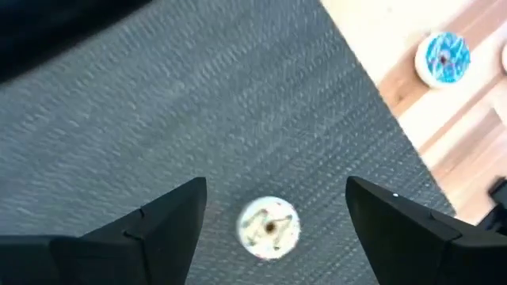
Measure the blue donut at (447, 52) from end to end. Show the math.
True span ≈ 4.5 cm
Edges: (447, 32), (447, 82)
Apparent span = 82 − 32 = 50 px
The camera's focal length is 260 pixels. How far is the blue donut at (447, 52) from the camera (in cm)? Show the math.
Depth = focal length × true span ÷ apparent span = 260 × 4.5 ÷ 50 = 23.4 cm
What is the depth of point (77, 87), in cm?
18.8
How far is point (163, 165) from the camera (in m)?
0.20
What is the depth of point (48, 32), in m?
0.18
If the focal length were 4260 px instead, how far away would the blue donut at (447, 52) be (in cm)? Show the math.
Depth = focal length × true span ÷ apparent span = 4260 × 4.5 ÷ 50 = 383.4 cm
